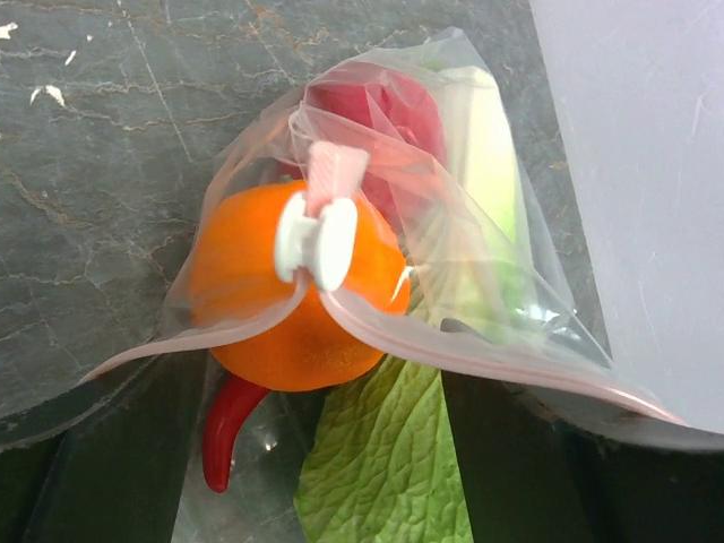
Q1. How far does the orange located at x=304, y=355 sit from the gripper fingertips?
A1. approximately 0.013 m

